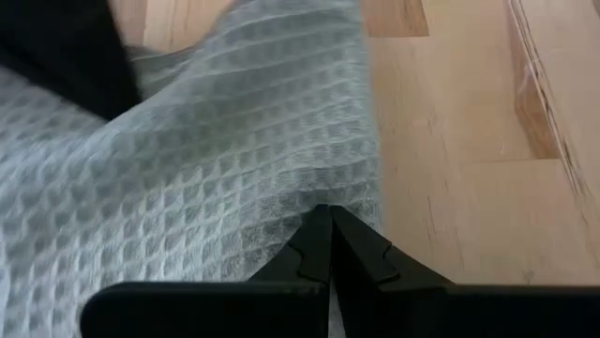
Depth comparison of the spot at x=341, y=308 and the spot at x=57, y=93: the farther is the spot at x=57, y=93.
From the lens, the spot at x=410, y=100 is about 12.5 centimetres away.
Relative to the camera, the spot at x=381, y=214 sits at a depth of 10.8 centimetres.
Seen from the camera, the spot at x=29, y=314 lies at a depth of 9.6 centimetres.
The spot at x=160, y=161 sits 11.0 centimetres from the camera.
